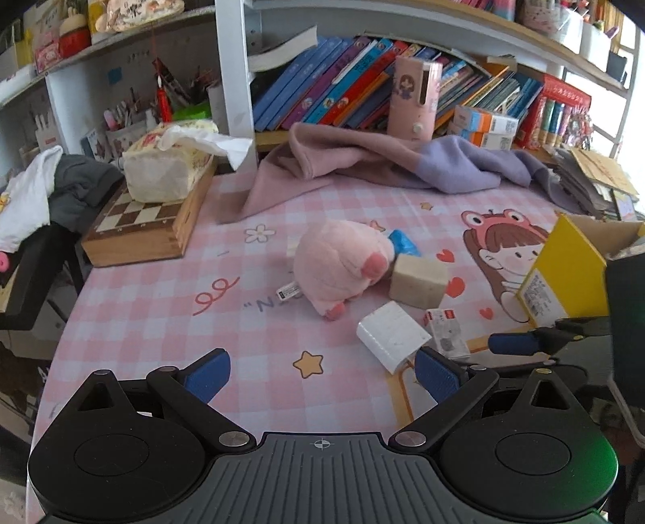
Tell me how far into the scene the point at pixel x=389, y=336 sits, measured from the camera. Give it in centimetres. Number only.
24.1

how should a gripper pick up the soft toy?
gently, around its body

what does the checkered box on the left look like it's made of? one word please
wood

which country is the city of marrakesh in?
marrakesh is in morocco.

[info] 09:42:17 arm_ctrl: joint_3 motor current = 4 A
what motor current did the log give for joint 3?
the log gave a motor current of 4 A for joint 3.

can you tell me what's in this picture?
a robot gripper reaches over a cluttered desk with a plush pig, some small blocks, a tissue pack and a row of books at the back.

